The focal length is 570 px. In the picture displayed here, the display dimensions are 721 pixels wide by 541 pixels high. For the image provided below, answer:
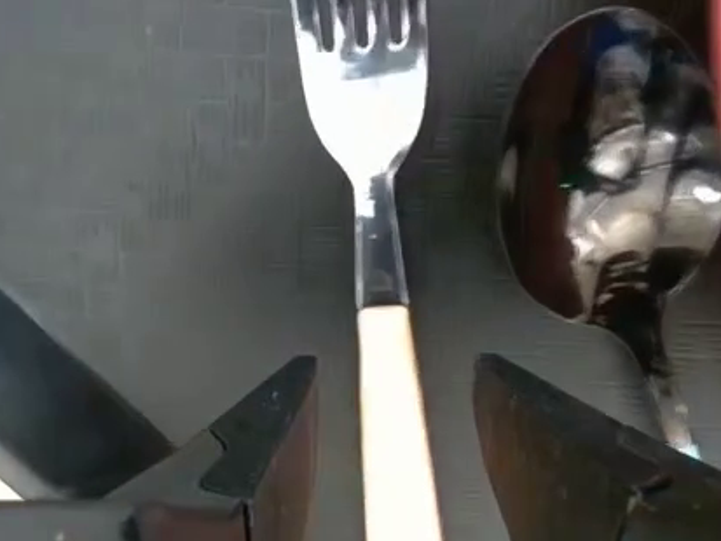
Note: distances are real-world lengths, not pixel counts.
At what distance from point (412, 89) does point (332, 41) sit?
1.8 centimetres

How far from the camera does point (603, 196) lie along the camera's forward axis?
0.112m

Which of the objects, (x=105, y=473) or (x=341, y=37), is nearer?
(x=341, y=37)

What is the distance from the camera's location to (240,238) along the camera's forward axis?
12.2cm

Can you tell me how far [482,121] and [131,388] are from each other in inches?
3.93

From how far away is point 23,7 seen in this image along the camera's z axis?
0.363 ft

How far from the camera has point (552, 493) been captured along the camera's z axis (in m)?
0.072

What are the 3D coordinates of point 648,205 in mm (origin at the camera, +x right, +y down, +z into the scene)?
(56, -13, 112)

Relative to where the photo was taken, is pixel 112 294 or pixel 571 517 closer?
pixel 571 517

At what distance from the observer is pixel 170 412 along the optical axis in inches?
5.28

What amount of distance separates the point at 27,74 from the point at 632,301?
0.439 feet

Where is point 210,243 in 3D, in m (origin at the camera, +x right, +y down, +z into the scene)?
(-0.033, -0.006, 0.122)

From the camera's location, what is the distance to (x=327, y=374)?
0.129 meters

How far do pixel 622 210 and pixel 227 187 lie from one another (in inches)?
3.14

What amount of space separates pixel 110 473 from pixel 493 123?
0.120m

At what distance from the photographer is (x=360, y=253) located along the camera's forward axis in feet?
0.386

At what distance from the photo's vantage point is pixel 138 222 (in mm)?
122

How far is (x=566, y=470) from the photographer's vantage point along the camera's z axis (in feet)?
0.224

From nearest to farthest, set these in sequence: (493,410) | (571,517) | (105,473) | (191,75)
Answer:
(571,517) < (493,410) < (191,75) < (105,473)

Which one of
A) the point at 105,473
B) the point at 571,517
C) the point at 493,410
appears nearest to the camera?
the point at 571,517

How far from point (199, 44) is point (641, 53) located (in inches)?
3.27

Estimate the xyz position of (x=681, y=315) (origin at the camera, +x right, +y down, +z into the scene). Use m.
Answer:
(0.069, 0.010, 0.121)

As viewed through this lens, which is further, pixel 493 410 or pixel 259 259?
pixel 259 259
